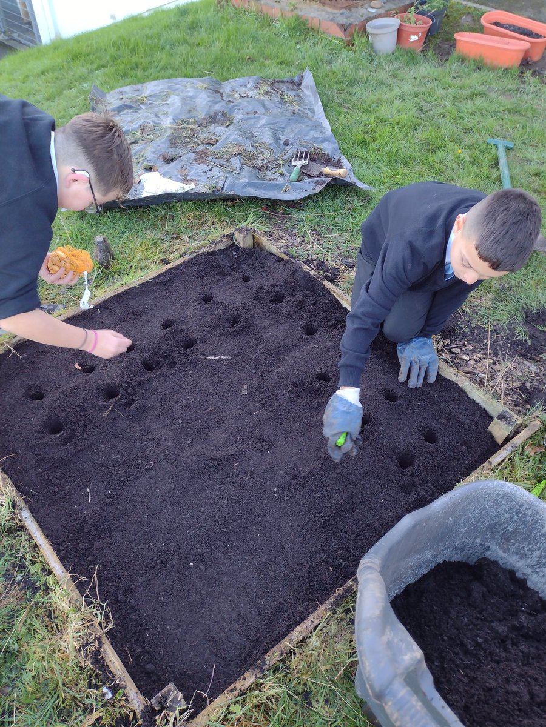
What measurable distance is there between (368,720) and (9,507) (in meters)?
1.54

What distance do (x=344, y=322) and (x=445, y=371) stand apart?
58 cm

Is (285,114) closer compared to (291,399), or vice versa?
(291,399)

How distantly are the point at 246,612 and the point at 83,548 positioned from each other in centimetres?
68

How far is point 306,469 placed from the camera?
6.77 ft

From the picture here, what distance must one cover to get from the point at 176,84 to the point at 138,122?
75 cm

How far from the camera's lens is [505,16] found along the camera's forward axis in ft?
17.5

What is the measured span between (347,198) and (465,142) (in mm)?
1393

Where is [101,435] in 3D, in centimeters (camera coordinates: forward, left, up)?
(218, 78, -33)

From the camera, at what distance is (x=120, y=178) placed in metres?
1.87

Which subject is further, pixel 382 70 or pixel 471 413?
pixel 382 70

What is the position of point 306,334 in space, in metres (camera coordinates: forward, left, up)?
(2.60, -0.18, 0.16)

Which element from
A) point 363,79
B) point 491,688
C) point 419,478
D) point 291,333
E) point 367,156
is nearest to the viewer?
point 491,688

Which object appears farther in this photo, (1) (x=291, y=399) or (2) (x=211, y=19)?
(2) (x=211, y=19)

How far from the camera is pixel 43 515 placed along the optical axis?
76.6 inches

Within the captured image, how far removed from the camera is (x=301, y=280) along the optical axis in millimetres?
2797

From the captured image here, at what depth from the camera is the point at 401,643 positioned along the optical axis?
1.06 metres

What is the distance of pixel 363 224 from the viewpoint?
240 cm

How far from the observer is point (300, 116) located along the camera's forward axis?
13.8 ft

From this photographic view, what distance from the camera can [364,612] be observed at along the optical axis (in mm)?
1117

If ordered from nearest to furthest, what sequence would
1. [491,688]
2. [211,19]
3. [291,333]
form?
[491,688] < [291,333] < [211,19]

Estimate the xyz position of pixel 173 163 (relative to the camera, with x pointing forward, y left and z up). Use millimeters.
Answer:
(3639, 761, 1528)

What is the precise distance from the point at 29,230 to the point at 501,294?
2628 mm
